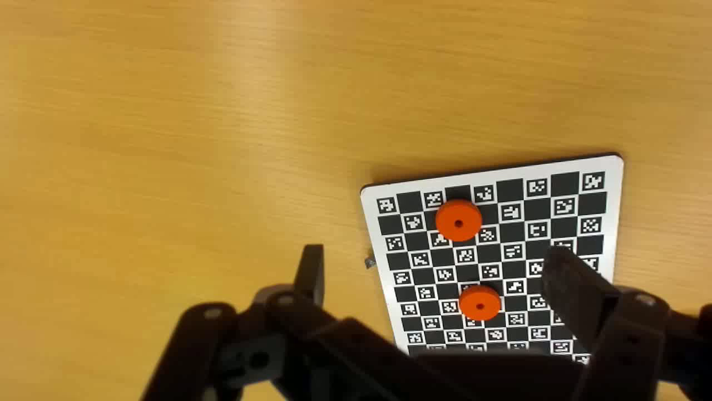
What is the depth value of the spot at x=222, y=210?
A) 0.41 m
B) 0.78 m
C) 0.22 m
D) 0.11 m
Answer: A
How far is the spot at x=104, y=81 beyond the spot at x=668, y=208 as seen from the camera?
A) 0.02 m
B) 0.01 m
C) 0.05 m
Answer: C
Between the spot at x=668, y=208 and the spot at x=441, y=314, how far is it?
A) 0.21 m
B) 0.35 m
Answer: A
